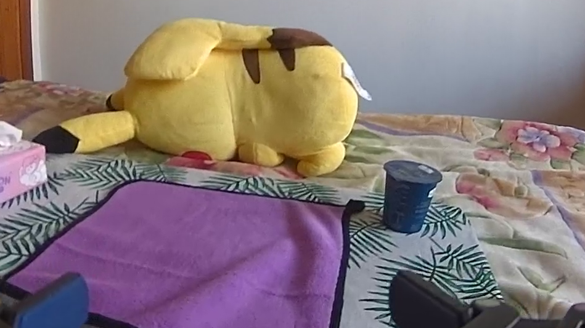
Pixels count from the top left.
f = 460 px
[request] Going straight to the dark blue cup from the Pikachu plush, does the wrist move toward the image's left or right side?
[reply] Right.
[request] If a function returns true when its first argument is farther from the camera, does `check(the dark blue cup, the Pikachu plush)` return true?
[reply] No.
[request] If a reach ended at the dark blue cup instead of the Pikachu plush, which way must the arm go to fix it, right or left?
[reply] Left.
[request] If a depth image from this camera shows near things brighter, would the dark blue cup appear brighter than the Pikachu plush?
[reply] Yes.
